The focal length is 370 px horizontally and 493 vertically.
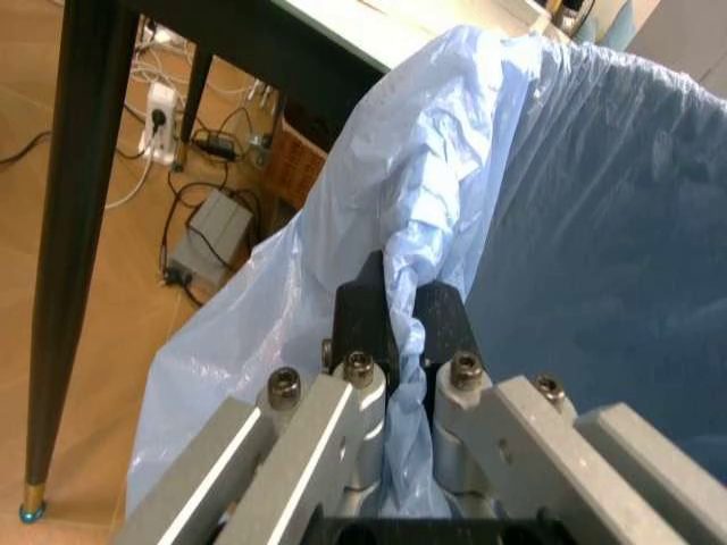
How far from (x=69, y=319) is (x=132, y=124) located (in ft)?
2.875

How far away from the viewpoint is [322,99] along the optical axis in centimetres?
24.0

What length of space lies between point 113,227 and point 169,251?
136mm

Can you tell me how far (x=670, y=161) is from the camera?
163 millimetres

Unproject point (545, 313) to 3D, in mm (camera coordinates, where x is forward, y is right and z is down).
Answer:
(216, 110, 19)

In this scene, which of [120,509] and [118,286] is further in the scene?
[118,286]

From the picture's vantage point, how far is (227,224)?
3.329ft

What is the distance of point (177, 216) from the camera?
1.001 meters

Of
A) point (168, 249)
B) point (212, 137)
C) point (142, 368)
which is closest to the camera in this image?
point (142, 368)

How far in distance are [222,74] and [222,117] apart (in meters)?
0.214

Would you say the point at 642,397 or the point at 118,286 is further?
the point at 118,286

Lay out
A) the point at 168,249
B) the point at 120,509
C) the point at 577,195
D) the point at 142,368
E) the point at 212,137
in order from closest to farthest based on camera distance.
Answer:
the point at 577,195
the point at 120,509
the point at 142,368
the point at 168,249
the point at 212,137

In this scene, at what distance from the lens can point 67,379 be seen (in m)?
0.449

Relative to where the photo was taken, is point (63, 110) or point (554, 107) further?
point (63, 110)

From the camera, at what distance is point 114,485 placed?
65.6 cm

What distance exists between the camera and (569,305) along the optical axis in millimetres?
210

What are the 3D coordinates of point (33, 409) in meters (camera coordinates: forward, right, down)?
(0.450, -0.409, 0.130)

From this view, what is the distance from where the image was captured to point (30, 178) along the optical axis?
33.90 inches

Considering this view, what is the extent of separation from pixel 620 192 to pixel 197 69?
3.142ft

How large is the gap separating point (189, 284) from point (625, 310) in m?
0.913

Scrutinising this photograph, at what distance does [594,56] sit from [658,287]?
0.103 m

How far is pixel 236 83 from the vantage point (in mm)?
1428

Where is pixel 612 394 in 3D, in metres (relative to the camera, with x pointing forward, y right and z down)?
(0.215, 0.151, 0.055)
